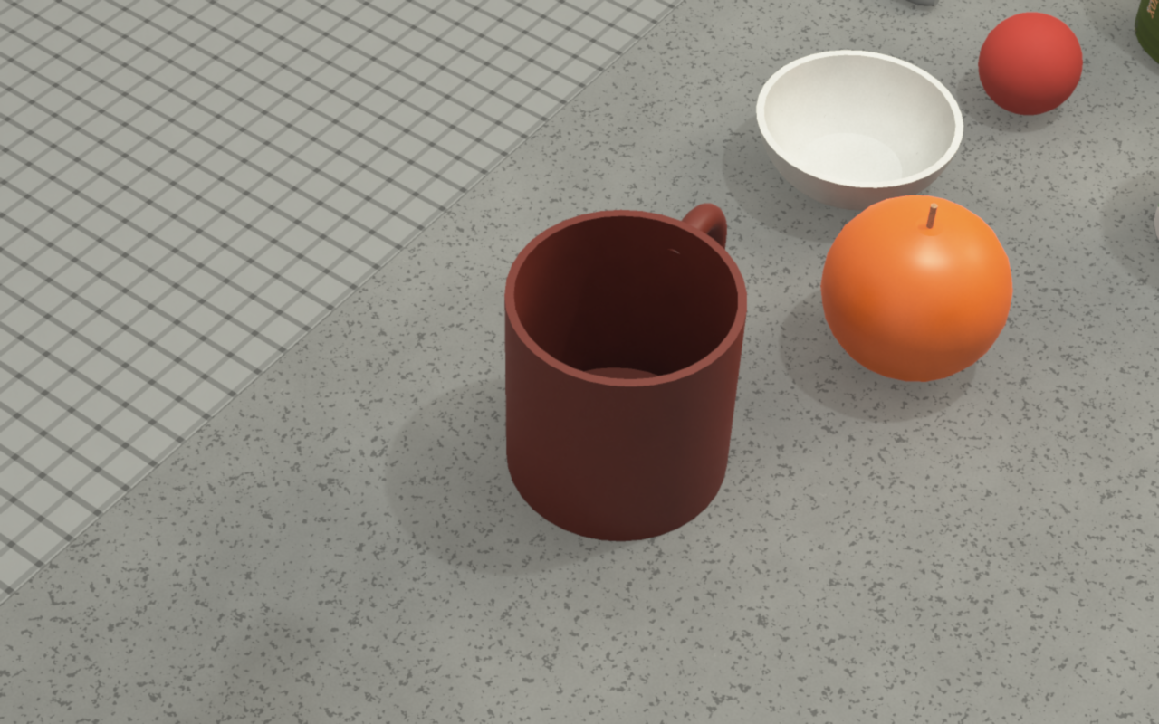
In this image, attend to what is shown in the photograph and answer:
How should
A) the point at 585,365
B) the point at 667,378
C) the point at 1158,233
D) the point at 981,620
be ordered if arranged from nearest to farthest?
the point at 667,378
the point at 981,620
the point at 585,365
the point at 1158,233

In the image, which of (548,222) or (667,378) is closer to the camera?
(667,378)

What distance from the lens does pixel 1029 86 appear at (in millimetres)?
789

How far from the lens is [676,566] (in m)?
0.66

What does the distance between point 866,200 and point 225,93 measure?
1212mm

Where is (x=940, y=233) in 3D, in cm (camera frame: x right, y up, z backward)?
(12.7, 4.6, -67.8)

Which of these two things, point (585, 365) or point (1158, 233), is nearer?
point (585, 365)

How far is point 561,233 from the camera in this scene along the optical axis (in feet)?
2.13

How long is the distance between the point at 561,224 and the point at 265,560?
0.15 metres

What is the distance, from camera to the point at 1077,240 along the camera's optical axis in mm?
768

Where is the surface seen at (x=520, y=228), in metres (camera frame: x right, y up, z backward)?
(-0.024, 0.053, -0.765)

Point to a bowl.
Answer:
(857, 127)

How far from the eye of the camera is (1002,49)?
792 millimetres

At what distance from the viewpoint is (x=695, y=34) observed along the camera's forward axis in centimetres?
84.8

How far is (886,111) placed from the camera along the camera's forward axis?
2.620 ft

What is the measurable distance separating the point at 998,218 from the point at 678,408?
0.727 feet

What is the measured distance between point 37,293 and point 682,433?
116.5 centimetres

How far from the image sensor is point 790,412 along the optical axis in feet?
2.31
